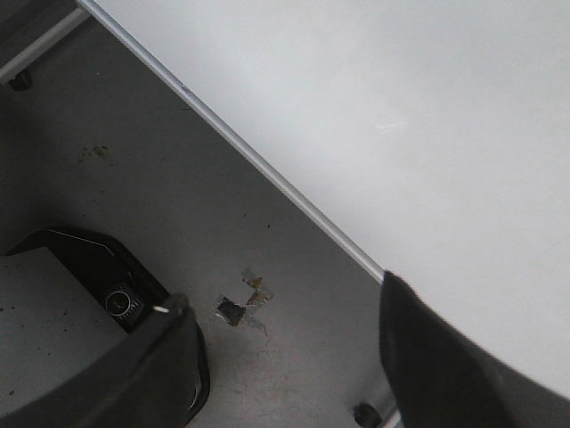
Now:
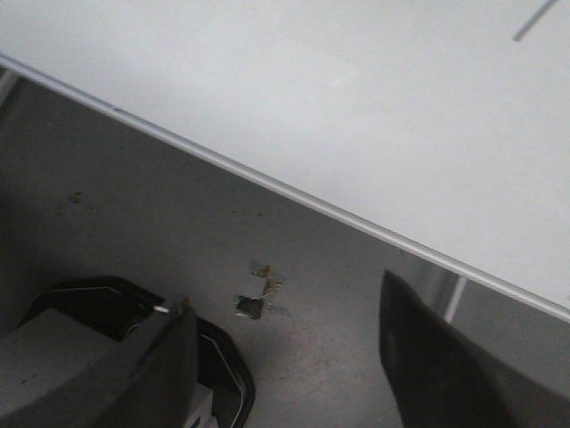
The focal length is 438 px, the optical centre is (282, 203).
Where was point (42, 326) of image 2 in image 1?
[31, 263]
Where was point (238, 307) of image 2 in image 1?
[219, 307]
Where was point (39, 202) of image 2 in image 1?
[66, 143]
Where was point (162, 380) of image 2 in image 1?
on the gripper
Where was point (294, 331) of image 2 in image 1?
[265, 349]
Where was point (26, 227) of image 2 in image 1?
[45, 162]
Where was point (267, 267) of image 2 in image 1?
[260, 278]
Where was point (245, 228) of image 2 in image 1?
[251, 234]
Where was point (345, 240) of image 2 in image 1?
[342, 278]
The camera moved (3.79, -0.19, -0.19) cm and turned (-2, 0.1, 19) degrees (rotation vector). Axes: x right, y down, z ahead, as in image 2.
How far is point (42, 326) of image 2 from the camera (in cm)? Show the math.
Match in image 1: (31, 263)
Lens distortion: small
With the camera's turn undone = (31, 263) rotated by (2, -0.1, -19) degrees = (62, 326)
Parallax in x = 62 − 42 = 20 px
Pixels from centre = 62 − 282 = -220 px
Depth = (focal length × move right − pixels from centre × move ahead) / parallax = (438 × 3.79 − (-220) × (-0.19)) / 20 = (1660.02 − 41.8) / 20 = 1618.22 / 20 = 80.9 cm
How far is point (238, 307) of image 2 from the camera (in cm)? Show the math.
Match in image 1: (219, 307)
Lens distortion: small
With the camera's turn undone = (219, 307) rotated by (2, -0.1, -19) degrees = (253, 306)
Parallax in x = 253 − 238 = 15 px
Pixels from centre = 253 − 282 = -29 px
Depth = (focal length × move right − pixels from centre × move ahead) / parallax = (438 × 3.79 − (-29) × (-0.19)) / 15 = (1660.02 − 5.51) / 15 = 1654.51 / 15 = 110.3 cm
